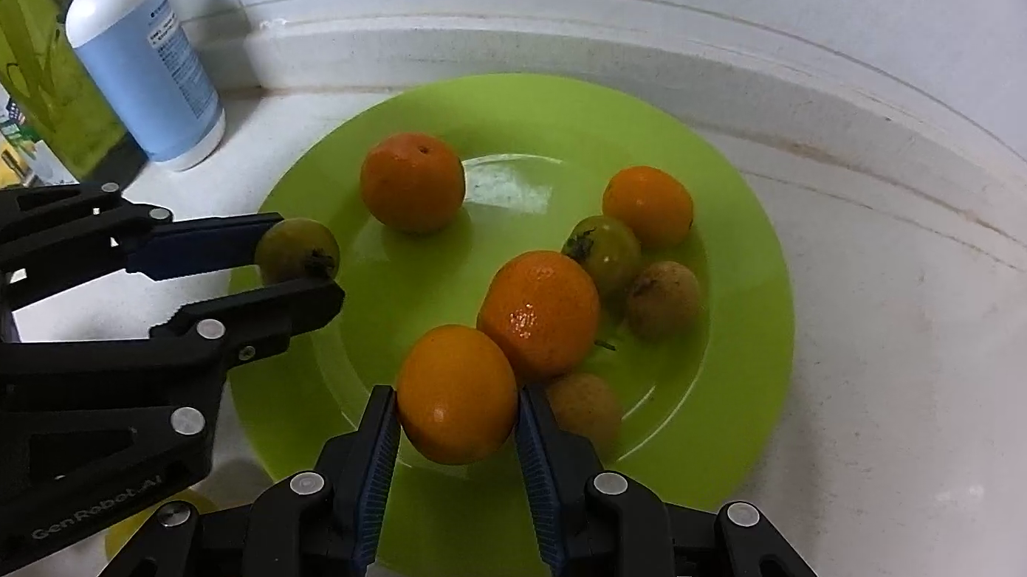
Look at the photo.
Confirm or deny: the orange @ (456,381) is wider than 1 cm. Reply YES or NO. YES.
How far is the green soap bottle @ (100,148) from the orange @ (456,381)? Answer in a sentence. The distance separating the green soap bottle @ (100,148) and the orange @ (456,381) is roughly 27.7 cm.
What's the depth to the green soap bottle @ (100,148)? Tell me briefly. The depth of the green soap bottle @ (100,148) is 21.9 cm.
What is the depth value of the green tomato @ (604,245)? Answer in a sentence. The green tomato @ (604,245) appears at a camera distance of 14.4 cm.
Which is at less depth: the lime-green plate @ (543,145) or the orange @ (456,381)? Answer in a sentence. Between the lime-green plate @ (543,145) and the orange @ (456,381), the one more in the foreground is the orange.
